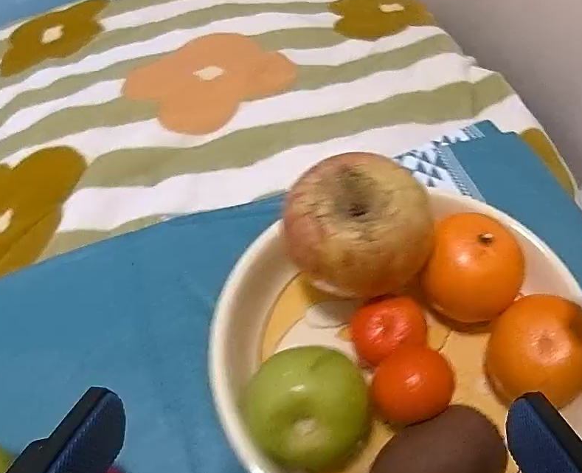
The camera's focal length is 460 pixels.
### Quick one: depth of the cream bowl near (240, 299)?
0.220 m from the camera.

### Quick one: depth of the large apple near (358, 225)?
0.192 m from the camera.

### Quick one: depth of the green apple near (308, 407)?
0.164 m from the camera.

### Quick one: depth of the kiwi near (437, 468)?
0.156 m from the camera.

